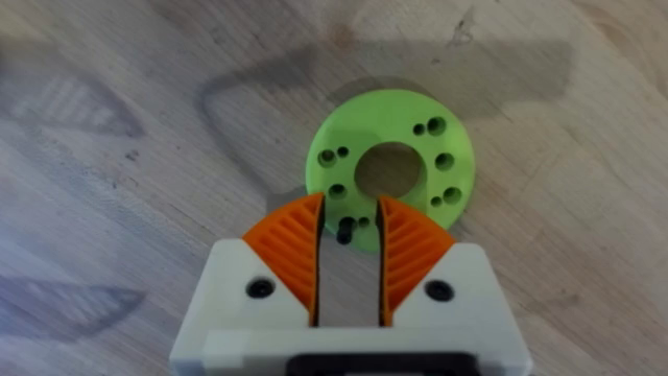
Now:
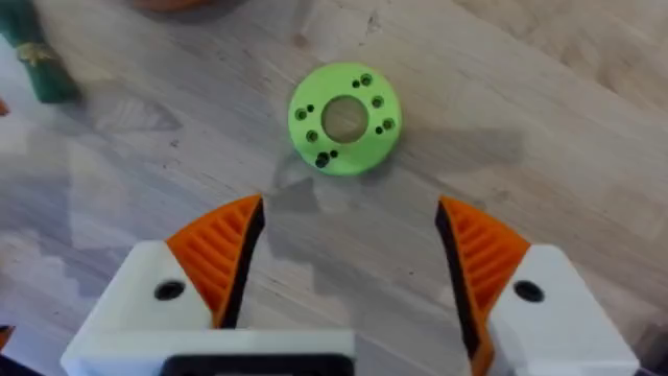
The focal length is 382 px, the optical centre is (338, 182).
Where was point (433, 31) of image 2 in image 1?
[547, 63]
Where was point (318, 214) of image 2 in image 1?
[324, 283]
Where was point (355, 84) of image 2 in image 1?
[418, 129]
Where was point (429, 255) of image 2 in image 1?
hidden
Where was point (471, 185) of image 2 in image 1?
[535, 281]
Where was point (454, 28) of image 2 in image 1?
[578, 64]
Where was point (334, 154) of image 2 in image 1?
[364, 222]
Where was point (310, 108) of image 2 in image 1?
[343, 151]
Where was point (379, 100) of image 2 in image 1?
[446, 158]
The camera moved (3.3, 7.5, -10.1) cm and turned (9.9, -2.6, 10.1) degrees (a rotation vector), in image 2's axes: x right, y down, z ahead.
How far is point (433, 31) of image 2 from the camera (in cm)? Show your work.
In image 1: (547, 63)
Lens distortion: small
Without the rotation = (547, 63) rotated by (-9.9, 2.6, -10.1) degrees = (542, 95)
Disparity in x = 542 - 433 = 109 px
Pixels from centre = 542 - 338 = 204 px
Depth = (focal length × move right - pixels from centre × move ahead) / disparity = (382 × 3.3 - 204 × (-10.1)) / 109 = (1260.6 - (-2060.4)) / 109 = 3321 / 109 = 30.5 cm
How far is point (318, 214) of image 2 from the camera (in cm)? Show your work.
In image 1: (324, 283)
Lens distortion: small
Without the rotation = (324, 283) rotated by (-9.9, 2.6, -10.1) degrees = (366, 357)
Disparity in y = 357 - 214 = 143 px
Pixels from centre = 357 - 182 = 175 px
Depth = (focal length × move down - pixels from centre × move ahead) / disparity = (382 × 7.5 - 175 × (-10.1)) / 143 = (2865 - (-1767.5)) / 143 = 4632.5 / 143 = 32.4 cm
